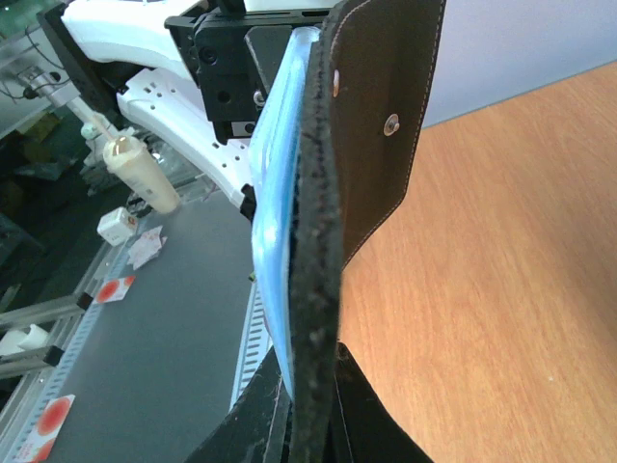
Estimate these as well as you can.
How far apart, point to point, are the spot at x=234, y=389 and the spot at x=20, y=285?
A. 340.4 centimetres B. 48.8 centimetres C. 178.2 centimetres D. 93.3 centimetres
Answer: A
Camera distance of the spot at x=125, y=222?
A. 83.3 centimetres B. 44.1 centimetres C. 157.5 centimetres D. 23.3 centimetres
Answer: A
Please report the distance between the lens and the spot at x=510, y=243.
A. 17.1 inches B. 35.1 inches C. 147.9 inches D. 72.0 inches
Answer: A
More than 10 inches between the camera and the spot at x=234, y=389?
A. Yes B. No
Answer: A
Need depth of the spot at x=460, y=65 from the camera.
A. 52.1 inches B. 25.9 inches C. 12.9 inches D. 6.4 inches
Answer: B
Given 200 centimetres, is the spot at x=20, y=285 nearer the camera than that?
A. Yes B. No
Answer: B
